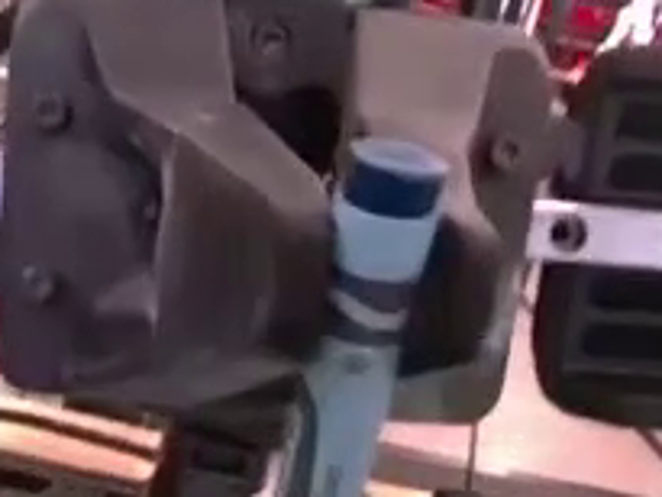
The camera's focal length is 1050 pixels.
| the spot at pixel (x=615, y=337) z distance from camera | 180 mm. |
| the spot at pixel (x=644, y=214) rearward offset from the spot at pixel (x=337, y=321) | 69 mm. |
| lens-to-spot at pixel (x=217, y=69) distance | 144 mm. |
| shallower of the spot at pixel (x=240, y=372) and the spot at pixel (x=298, y=56) | The spot at pixel (x=240, y=372). |
